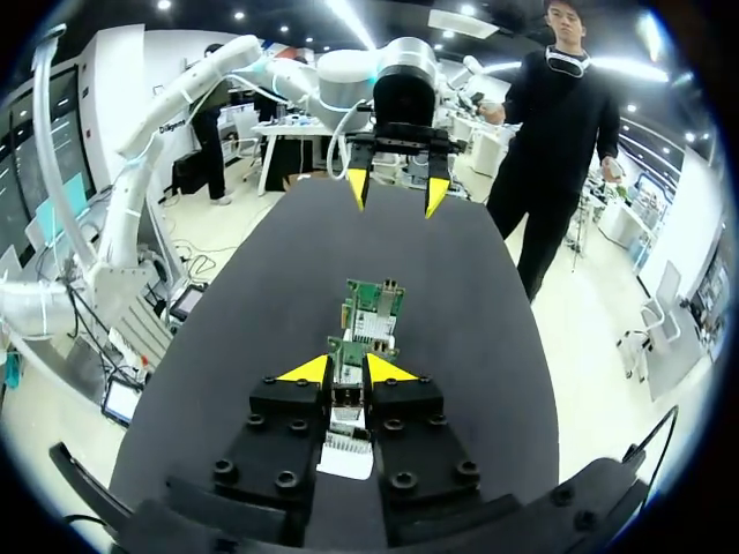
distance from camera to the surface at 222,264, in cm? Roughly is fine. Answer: 163
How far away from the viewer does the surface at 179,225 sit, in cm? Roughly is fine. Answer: 204
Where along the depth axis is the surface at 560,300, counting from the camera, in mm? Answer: 1453
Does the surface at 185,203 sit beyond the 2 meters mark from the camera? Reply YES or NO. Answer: YES.
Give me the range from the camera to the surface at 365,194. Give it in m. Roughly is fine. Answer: 0.24
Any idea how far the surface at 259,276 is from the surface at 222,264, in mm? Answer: 1405
